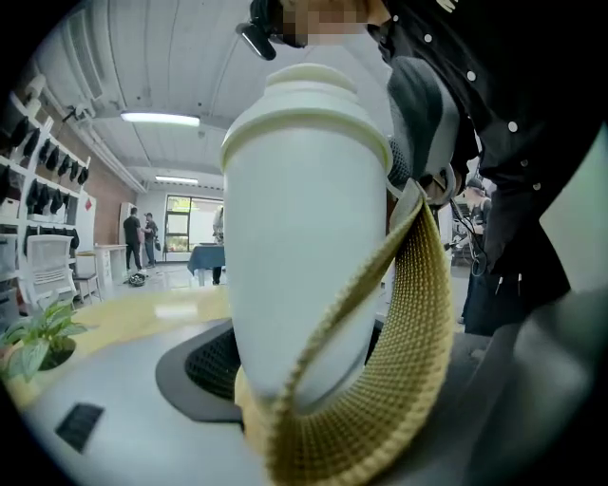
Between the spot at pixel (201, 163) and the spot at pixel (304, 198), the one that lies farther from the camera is the spot at pixel (201, 163).
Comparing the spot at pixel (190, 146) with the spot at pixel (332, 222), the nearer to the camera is the spot at pixel (332, 222).
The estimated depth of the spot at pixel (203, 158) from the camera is 112in.
